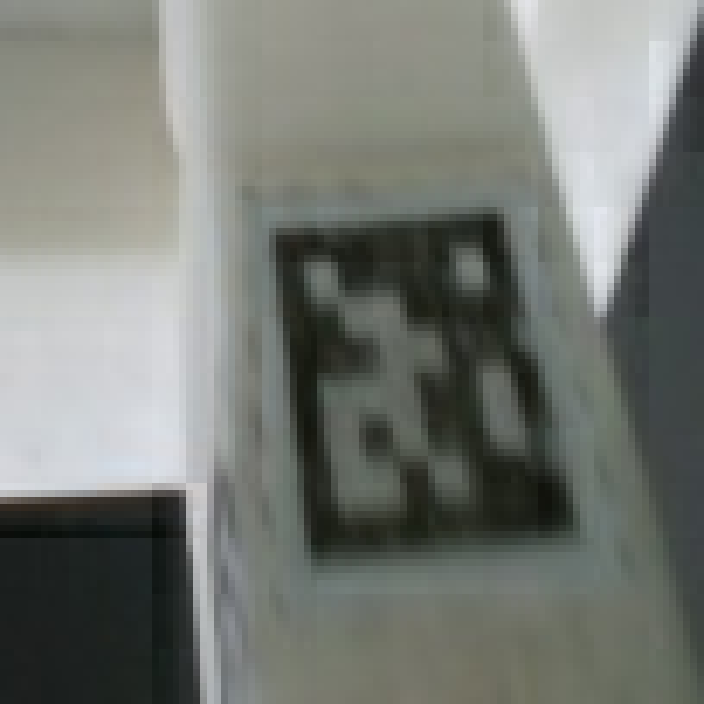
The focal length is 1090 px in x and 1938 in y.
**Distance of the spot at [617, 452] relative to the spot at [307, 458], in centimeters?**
2.4 centimeters

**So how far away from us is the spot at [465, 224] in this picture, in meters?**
0.094 meters

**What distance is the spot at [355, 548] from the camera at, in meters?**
0.080 meters

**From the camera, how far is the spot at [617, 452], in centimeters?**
8.6 centimeters

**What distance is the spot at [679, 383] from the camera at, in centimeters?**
21.3 centimeters

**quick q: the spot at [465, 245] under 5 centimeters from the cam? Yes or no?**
no

